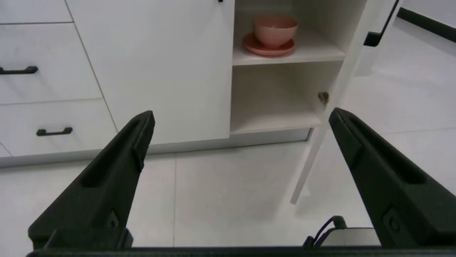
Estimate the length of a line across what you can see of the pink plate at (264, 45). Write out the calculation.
Real span ≈ 16.0 cm
Edge pixels: (242, 42), (292, 50)
Span in the image = √((292 - 242)² + (50 - 42)²) = 51 px
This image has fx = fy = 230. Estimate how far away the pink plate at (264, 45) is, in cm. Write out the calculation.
Depth = focal length · real span / span in the image = 230 · 16.0 / 51 = 72.2 cm
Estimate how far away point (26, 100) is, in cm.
66.7
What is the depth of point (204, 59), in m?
0.643
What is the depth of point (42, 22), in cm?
54.9
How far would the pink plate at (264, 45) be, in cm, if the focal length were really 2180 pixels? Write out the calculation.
Depth = focal length · real span / span in the image = 2180 · 16.0 / 51 = 683.9 cm
